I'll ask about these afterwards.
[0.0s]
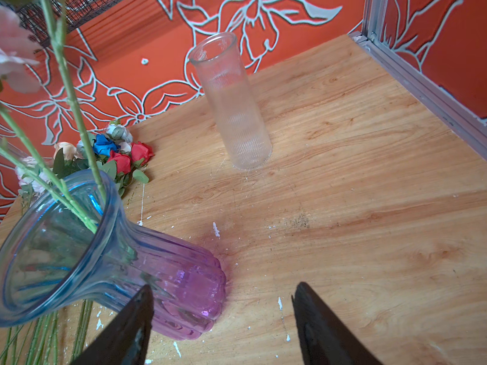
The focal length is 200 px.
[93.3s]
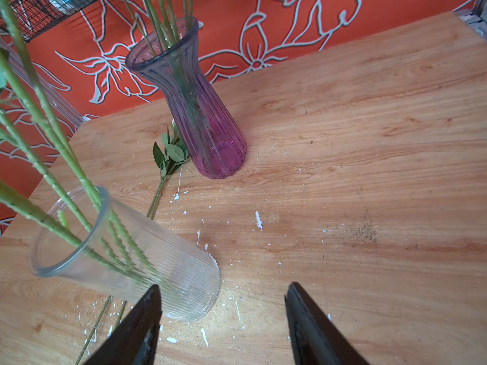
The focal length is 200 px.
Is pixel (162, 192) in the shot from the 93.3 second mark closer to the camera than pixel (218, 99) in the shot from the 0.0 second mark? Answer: no
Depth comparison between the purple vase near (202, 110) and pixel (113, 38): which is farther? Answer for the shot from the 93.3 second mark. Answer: pixel (113, 38)
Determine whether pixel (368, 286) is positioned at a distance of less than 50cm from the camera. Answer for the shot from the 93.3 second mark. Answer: yes
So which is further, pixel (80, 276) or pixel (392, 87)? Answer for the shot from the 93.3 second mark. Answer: pixel (392, 87)
